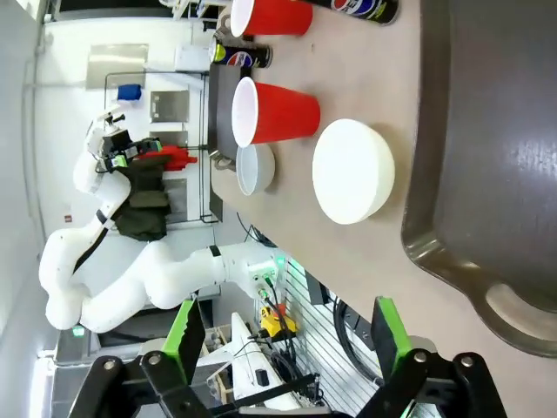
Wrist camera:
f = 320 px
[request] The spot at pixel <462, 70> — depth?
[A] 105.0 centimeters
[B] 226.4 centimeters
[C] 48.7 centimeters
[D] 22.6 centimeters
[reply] [D]
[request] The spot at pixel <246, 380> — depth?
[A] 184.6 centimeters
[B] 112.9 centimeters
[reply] [B]
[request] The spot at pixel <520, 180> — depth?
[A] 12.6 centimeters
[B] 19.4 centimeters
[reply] [B]
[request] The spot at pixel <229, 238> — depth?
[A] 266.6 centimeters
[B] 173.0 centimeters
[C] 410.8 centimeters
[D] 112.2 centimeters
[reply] [C]
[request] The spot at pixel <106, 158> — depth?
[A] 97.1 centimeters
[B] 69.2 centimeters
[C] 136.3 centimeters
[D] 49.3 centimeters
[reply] [B]
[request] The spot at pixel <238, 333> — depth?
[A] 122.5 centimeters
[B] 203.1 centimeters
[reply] [A]
